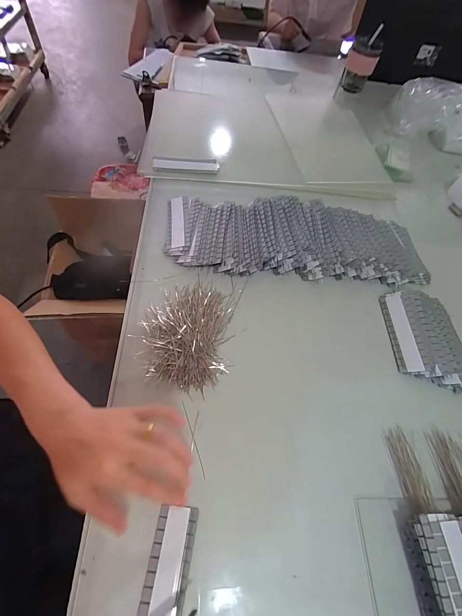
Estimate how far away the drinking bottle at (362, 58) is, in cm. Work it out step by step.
Edges: (383, 22), (350, 92)
Physical span ~ 24.1 cm
Span in pixels = sqrt((383 - 350)**2 + (92 - 22)**2) = 77 px
Focal length ~ 290 px
Distance from the camera = focal length * physical span / span in pixels = 290 * 24.1 / 77 = 90.8 cm
